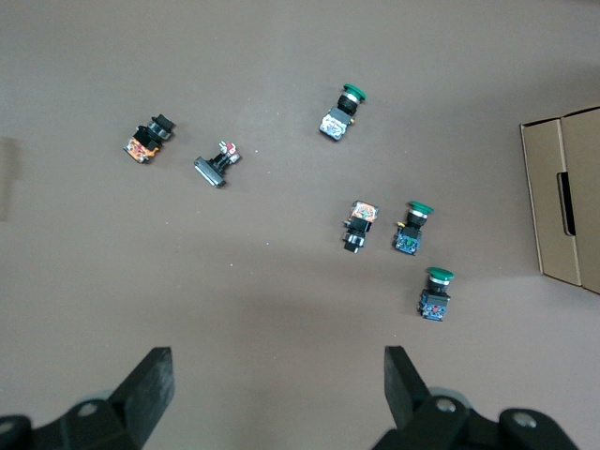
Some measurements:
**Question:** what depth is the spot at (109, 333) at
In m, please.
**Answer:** About 0.598 m.

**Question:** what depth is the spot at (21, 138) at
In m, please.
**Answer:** About 0.563 m.

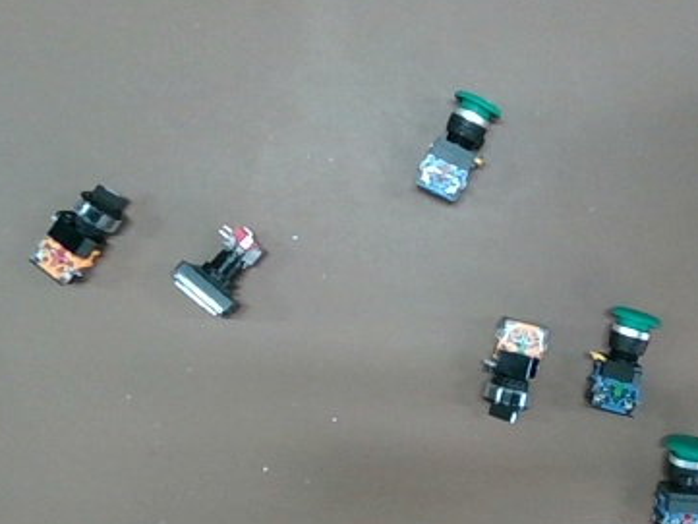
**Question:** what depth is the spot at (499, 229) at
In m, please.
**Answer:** About 0.572 m.

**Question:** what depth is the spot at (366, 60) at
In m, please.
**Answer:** About 0.580 m.

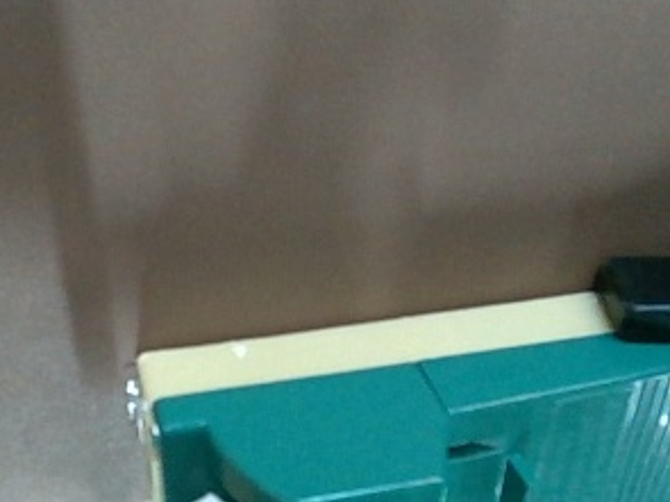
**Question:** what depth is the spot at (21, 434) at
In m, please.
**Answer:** About 0.173 m.

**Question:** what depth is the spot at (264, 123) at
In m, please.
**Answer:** About 0.158 m.

